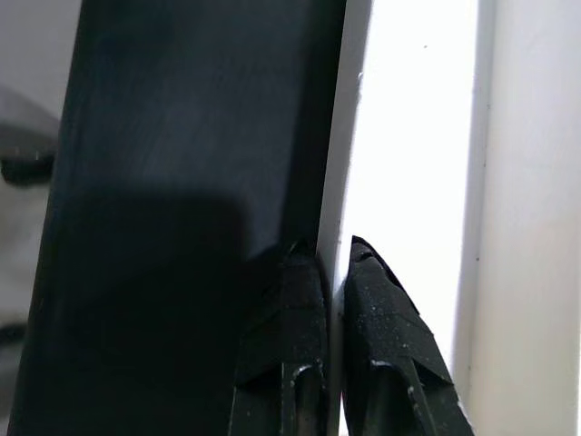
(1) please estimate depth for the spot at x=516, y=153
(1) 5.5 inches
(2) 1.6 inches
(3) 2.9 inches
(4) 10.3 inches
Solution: 1
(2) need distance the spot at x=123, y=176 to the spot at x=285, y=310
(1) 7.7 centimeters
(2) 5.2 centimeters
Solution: 1
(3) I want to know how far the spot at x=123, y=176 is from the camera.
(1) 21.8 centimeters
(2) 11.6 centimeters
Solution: 2
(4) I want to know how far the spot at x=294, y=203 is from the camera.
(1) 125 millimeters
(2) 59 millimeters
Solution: 1
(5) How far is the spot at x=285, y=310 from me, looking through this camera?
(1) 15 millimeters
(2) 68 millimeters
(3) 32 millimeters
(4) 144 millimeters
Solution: 2
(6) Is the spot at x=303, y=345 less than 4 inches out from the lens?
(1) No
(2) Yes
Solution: 2
